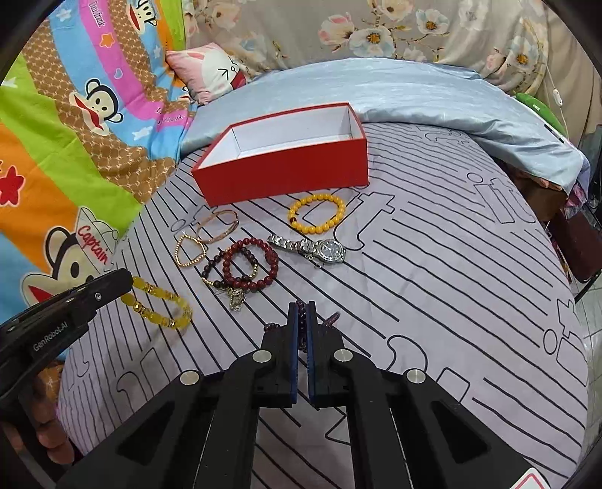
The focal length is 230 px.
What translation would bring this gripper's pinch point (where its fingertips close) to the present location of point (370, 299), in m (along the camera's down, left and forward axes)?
(0.003, -0.056, 0.059)

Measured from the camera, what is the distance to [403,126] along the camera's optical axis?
383mm

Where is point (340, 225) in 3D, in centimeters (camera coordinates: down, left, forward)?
(-2.9, -4.1, 24.7)

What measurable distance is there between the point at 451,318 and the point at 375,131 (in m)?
0.357

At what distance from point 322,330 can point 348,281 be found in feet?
0.368

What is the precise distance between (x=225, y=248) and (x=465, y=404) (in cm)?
28.3

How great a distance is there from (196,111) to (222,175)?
702mm

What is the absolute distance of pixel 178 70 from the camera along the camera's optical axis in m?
0.675

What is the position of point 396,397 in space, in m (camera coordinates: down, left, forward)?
(0.049, -0.032, 0.063)

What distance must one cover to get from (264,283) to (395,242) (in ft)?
0.436

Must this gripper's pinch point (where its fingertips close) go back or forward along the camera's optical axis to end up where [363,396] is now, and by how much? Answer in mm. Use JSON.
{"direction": "back", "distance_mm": 72}

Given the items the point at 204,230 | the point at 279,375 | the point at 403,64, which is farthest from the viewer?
the point at 403,64

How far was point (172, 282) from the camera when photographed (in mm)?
245

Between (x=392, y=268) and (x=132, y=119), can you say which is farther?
(x=132, y=119)

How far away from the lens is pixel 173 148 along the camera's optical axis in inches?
19.17

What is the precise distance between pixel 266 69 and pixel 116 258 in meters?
1.168

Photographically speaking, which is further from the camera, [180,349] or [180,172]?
[180,172]

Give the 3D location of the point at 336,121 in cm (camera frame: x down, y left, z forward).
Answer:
(-23.9, -6.2, 37.4)

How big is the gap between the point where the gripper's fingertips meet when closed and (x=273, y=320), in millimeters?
74

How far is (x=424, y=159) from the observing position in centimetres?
29.7

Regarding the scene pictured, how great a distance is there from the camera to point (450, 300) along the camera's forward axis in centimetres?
16.7

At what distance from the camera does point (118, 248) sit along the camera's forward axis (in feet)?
1.034

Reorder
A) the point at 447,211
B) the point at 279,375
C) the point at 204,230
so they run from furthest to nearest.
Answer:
the point at 204,230 → the point at 447,211 → the point at 279,375

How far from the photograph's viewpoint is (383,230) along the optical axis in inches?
9.05

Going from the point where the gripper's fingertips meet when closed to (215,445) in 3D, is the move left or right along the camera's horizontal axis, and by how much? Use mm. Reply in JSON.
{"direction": "left", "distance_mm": 22}

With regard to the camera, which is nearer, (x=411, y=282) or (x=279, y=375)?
(x=279, y=375)

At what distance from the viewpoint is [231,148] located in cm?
39.0
